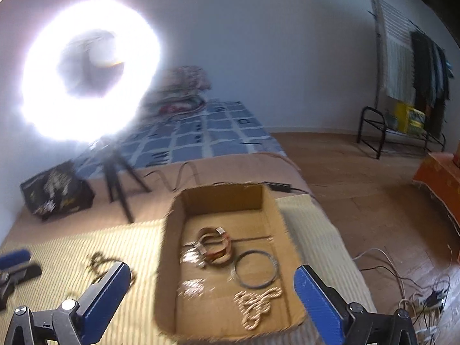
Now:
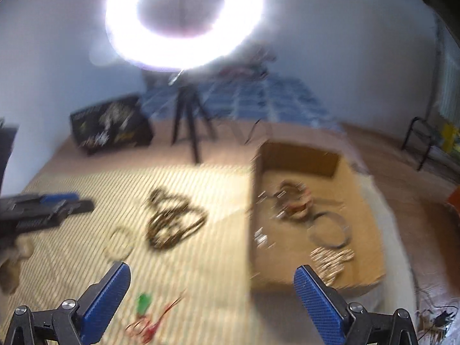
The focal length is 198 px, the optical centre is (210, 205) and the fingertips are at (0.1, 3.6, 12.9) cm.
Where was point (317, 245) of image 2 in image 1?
[240, 288]
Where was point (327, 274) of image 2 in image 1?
[251, 317]
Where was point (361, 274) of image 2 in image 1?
[291, 310]
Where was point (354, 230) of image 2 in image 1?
[281, 264]
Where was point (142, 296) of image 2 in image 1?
out of view
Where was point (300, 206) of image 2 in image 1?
[219, 252]
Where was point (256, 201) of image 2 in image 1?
[175, 255]
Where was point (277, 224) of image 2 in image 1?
[199, 272]
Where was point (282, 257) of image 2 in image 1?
[205, 307]
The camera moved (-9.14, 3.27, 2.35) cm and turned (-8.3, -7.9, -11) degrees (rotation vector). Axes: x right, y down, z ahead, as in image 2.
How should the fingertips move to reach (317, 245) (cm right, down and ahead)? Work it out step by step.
In image 1: (240, 288)
Lens distortion: too large to triangulate
Estimated depth: about 24.8 cm
Right of the camera: about 15.2 cm
Down from the camera: about 5.7 cm
Offset = (right, down, depth) - fingertips = (15.2, 5.7, 24.8) - (0.1, 3.6, 12.9) = (15.1, 2.1, 11.9) cm
Is that point where the fingertips would close? no
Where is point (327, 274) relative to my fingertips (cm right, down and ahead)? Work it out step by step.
In image 1: (251, 317)
Lens distortion: too large to triangulate
Estimated depth: about 21.2 cm
Right of the camera: about 15.2 cm
Down from the camera: about 9.0 cm
Offset = (right, down, depth) - fingertips = (15.2, 9.0, 21.2) - (0.1, 3.6, 12.9) = (15.1, 5.4, 8.3) cm
Is that point where the fingertips would close? no
